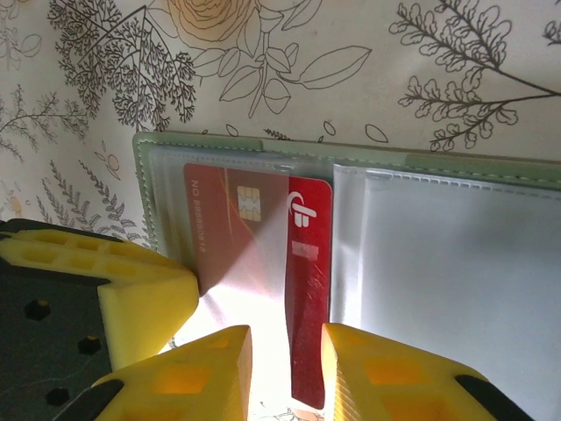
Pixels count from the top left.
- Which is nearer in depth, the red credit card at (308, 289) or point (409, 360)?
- point (409, 360)
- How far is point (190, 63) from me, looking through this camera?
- 0.112 m
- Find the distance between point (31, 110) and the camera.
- 0.175 m
